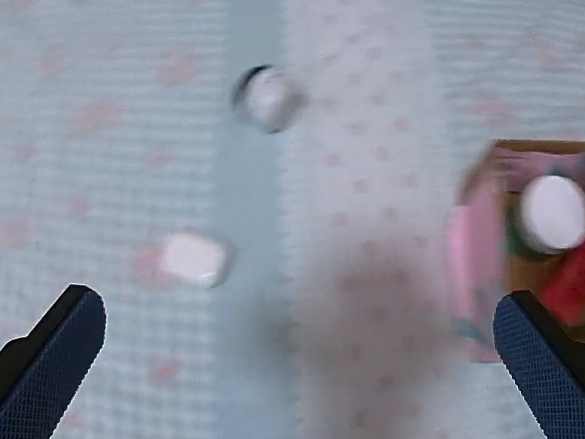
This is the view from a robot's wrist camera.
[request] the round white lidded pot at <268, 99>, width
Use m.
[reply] The round white lidded pot at <268, 99>: about 0.072 m.
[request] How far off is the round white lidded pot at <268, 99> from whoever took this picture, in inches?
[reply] Looks like 18.4 in.
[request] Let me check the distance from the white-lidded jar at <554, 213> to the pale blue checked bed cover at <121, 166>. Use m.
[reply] My estimate is 0.441 m.
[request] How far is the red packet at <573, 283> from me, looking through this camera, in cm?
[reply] It's roughly 36.4 cm from the lens.
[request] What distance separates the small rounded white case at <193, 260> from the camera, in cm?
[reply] The camera is 43.2 cm from the small rounded white case at <193, 260>.
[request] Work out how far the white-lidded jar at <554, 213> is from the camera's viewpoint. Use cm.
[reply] Depth: 37.7 cm.
